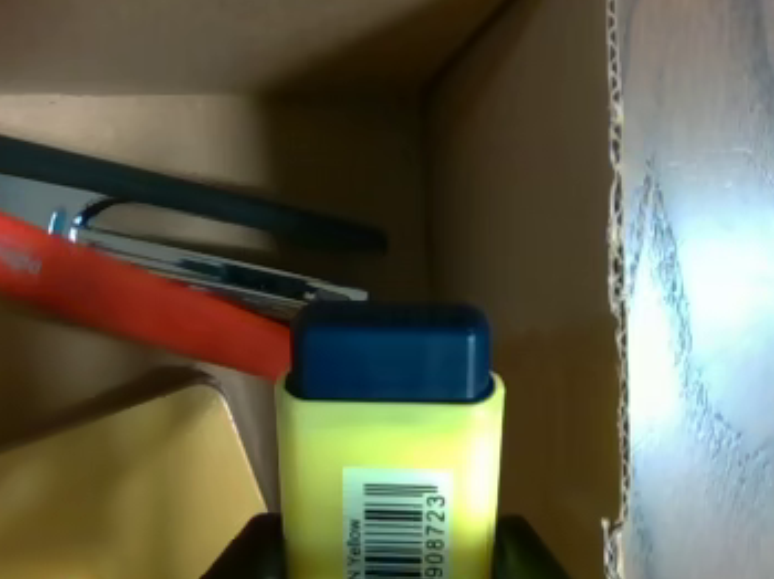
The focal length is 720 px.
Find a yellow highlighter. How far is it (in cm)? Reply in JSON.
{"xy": [392, 478], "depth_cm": 8.0}
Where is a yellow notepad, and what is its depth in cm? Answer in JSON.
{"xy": [91, 546], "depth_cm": 16.1}
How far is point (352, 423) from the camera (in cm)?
7.9
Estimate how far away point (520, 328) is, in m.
0.118
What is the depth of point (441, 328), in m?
0.078
